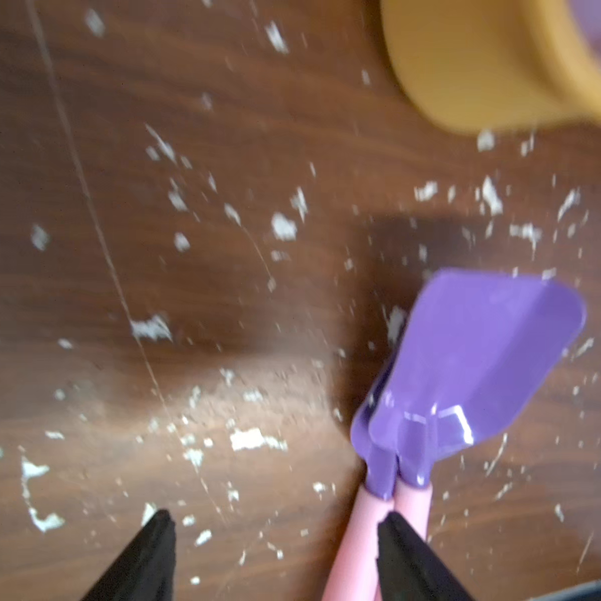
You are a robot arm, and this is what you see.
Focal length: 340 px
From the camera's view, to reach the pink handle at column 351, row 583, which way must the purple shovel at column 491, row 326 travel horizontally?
Left.
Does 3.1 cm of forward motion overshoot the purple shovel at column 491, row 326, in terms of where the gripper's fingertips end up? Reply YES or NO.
NO.
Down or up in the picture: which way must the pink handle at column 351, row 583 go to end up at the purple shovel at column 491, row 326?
Up.
